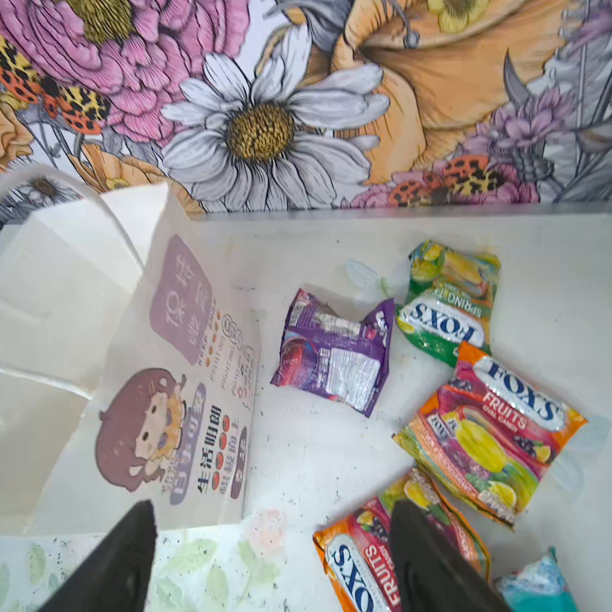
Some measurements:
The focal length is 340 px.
Determine how far the end effector tips are from the red-labelled packet at (354, 540). No need to be exact. Answer in a sentence.
That's about 30 centimeters.
